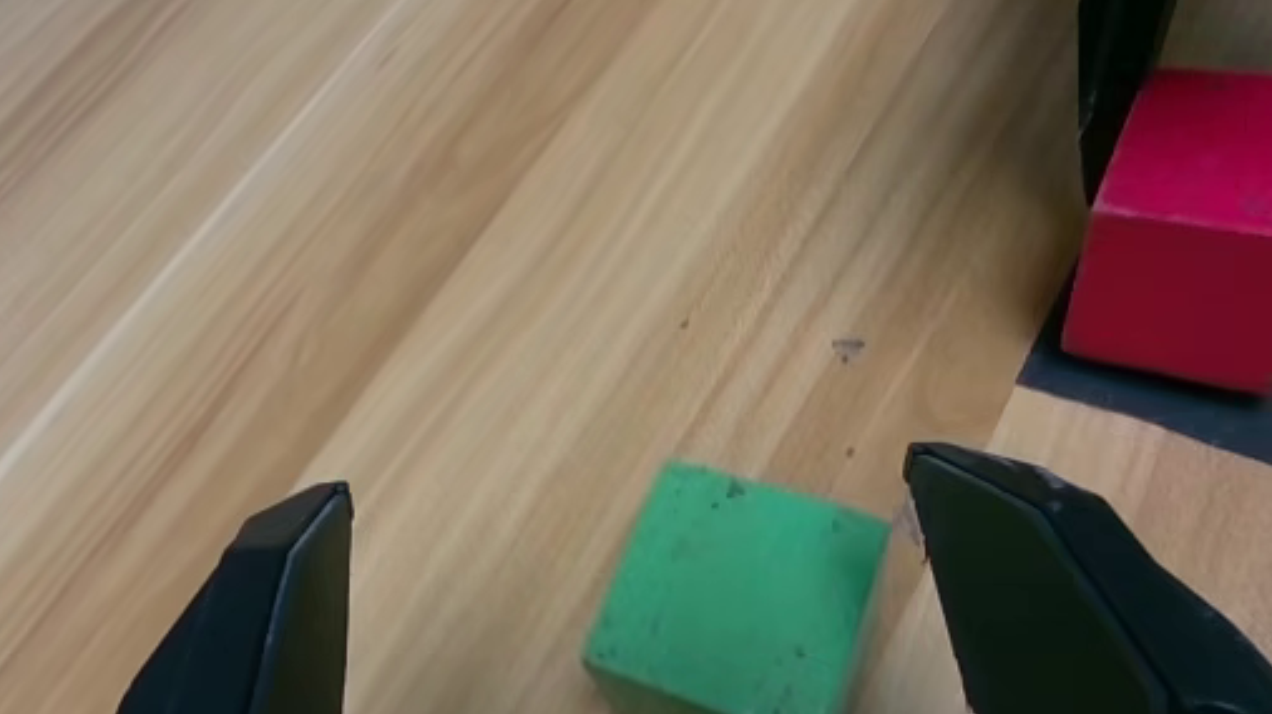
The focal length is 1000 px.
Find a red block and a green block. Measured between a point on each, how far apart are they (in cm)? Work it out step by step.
Red block: pixel (1195, 287), depth: about 18.2 cm
Green block: pixel (730, 627), depth: about 16.9 cm
Difference in the image plane: about 10.8 cm
Depth difference = 18.2 - 16.9 = 1.3 cm
Straight-line distance = sqrt(difference in the image plane^2 + depth difference^2) = sqrt(10.8^2 + 1.3^2) = 10.9 cm
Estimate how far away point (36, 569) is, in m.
0.259
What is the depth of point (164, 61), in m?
0.352
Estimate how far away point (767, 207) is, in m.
0.263
